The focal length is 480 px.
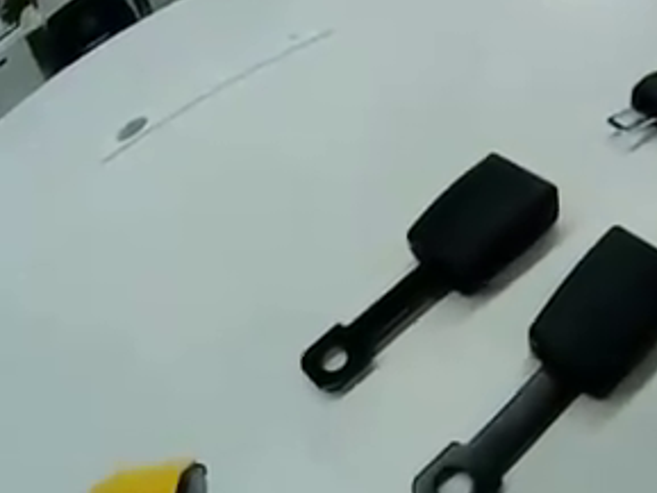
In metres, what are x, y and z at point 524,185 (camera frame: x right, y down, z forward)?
(0.099, -0.032, 0.231)

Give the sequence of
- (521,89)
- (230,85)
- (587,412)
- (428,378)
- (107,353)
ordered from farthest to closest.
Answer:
(230,85) > (521,89) > (107,353) > (428,378) > (587,412)

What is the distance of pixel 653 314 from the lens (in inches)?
6.62

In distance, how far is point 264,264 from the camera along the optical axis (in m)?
0.27

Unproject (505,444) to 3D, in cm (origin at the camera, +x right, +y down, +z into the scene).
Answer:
(6.7, 8.1, 17.2)

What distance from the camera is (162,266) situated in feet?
0.96

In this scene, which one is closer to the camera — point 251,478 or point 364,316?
point 251,478

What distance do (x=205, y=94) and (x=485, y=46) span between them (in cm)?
26.5

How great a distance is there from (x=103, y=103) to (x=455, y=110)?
416 mm

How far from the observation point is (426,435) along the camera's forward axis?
0.19m

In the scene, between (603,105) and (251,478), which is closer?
(251,478)

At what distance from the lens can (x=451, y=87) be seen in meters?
0.35

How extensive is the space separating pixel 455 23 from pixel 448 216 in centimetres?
29.8

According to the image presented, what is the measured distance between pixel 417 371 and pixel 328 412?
0.04m

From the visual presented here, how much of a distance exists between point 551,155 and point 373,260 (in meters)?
0.14

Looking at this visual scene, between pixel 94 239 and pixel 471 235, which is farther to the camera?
pixel 94 239

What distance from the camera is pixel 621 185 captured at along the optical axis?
24.6cm

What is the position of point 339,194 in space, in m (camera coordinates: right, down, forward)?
(0.007, -0.032, 0.298)

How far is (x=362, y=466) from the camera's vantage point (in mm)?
185

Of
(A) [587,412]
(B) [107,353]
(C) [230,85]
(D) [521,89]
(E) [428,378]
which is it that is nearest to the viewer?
(A) [587,412]

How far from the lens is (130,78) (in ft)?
1.77

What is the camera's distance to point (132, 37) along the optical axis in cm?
67.9

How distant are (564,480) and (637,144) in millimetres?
228
